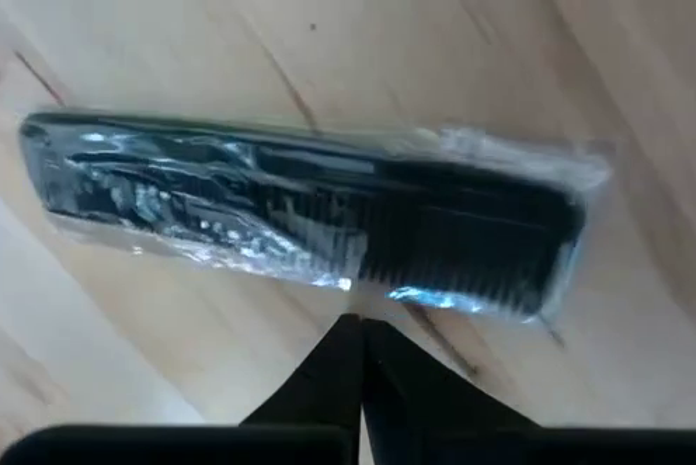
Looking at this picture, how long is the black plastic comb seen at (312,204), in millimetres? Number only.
126
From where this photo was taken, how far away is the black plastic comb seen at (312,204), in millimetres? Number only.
96
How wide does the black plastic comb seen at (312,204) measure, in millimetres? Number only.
30
